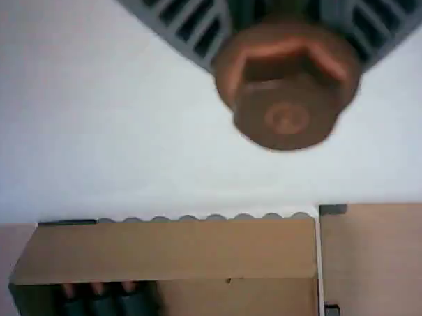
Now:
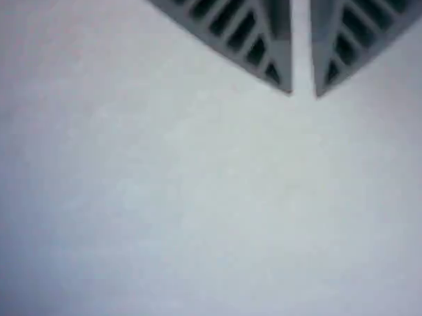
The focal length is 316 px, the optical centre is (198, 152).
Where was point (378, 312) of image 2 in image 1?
out of view
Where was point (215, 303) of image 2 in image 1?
out of view
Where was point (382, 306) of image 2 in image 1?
out of view
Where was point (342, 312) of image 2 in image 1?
out of view
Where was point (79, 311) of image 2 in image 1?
out of view
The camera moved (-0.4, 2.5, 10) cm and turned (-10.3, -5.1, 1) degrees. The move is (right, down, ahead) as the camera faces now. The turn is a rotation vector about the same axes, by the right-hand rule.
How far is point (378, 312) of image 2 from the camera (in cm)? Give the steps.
In image 1: out of view, so can't triangulate
Depth by eye ≈ 15.8 cm
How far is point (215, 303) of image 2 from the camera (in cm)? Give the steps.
In image 1: out of view, so can't triangulate
Depth by eye ≈ 15.6 cm
